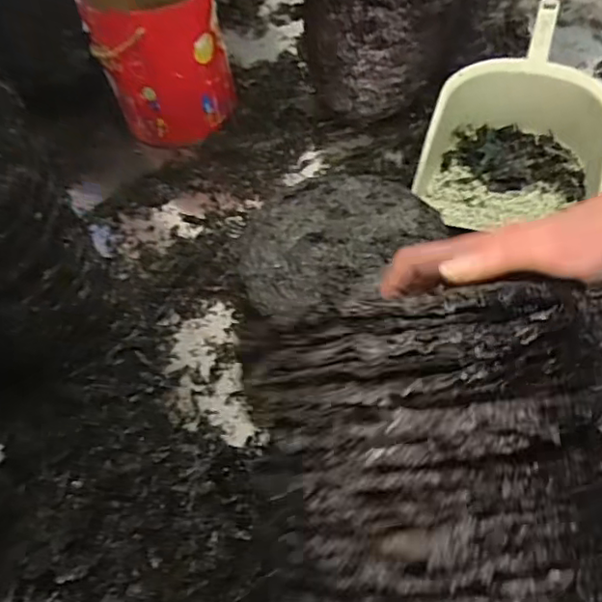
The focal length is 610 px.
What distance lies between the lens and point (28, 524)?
0.540 m

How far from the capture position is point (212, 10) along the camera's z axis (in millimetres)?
804

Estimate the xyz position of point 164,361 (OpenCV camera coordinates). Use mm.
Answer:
(-152, 69, 694)

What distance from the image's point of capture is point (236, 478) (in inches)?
22.83

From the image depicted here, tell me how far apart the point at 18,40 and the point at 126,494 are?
647 mm

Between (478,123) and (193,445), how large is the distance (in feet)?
1.775

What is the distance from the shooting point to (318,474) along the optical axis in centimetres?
28.3

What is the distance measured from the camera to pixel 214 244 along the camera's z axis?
774 millimetres

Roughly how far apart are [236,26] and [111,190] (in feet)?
1.307

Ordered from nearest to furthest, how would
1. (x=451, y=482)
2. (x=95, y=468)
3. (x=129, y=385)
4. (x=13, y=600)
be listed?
(x=451, y=482) < (x=13, y=600) < (x=95, y=468) < (x=129, y=385)

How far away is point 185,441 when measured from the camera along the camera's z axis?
616 millimetres

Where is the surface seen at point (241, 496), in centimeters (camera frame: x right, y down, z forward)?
(-5.6, 18.6, 57.1)

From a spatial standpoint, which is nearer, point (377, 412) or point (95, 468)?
point (377, 412)

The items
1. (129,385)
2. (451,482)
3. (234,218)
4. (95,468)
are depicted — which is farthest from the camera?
(234,218)

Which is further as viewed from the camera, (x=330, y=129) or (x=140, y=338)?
(x=330, y=129)

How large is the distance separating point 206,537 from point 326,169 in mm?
503

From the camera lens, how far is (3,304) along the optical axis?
609 millimetres

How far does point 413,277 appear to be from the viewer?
336mm

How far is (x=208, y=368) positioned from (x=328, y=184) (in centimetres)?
24.0

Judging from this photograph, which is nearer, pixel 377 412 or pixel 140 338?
pixel 377 412

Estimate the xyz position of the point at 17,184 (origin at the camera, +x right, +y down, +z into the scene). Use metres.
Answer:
(-0.247, -0.100, 0.563)

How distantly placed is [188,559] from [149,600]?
45 mm

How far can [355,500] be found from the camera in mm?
274
